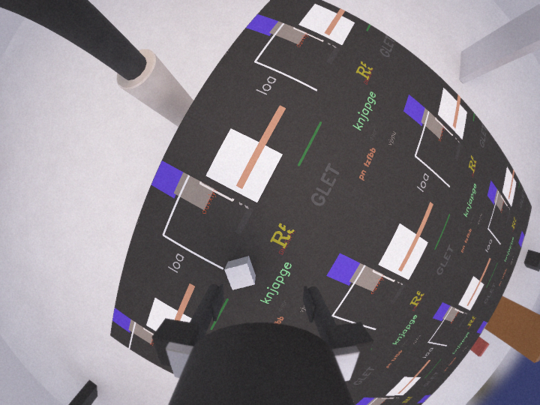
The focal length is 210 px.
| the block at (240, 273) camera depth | 29.8 centimetres |
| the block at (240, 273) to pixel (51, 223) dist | 158.1 centimetres |
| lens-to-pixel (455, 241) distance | 34.4 centimetres |
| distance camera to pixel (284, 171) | 32.5 centimetres |
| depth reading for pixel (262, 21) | 30.3 centimetres |
